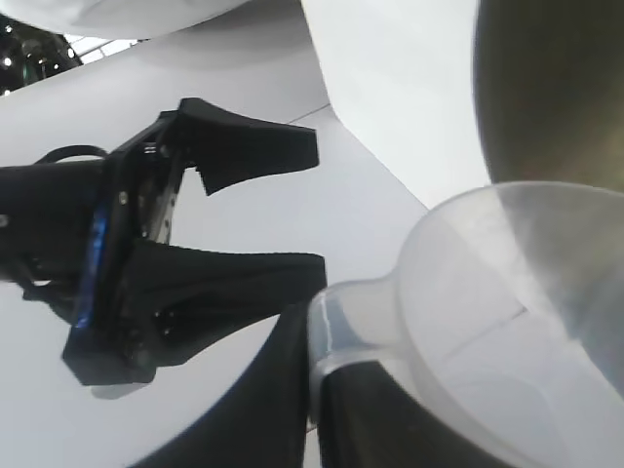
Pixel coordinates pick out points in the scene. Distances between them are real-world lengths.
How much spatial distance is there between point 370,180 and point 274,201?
4.71 inches

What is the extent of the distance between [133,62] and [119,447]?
2.686 ft

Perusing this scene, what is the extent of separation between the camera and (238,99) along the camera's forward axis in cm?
84.4

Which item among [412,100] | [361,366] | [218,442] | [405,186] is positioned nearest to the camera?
[218,442]

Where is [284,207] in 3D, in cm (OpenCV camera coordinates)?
(-4.1, -1.7, 60.4)

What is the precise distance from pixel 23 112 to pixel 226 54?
0.415 meters

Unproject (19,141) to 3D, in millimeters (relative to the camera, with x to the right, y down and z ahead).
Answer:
(-537, -143, 912)

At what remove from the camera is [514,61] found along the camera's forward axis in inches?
6.86

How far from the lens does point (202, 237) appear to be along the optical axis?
59.7cm

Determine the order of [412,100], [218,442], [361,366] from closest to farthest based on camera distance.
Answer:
[218,442] < [361,366] < [412,100]

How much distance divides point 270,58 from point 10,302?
57.5 centimetres

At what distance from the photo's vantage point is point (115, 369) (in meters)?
0.174

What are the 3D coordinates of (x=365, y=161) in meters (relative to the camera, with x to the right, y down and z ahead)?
(0.059, -0.075, 0.632)

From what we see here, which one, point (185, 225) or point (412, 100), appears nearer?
point (412, 100)

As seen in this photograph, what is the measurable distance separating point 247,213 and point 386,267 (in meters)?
0.195

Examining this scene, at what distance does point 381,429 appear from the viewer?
0.229 ft

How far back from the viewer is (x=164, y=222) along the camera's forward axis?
22.8cm

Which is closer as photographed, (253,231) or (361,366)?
(361,366)

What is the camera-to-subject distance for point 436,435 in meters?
0.068

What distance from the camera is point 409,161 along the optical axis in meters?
0.541

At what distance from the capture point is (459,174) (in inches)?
17.53

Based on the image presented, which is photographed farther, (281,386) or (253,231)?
(253,231)

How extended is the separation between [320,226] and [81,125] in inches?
22.42
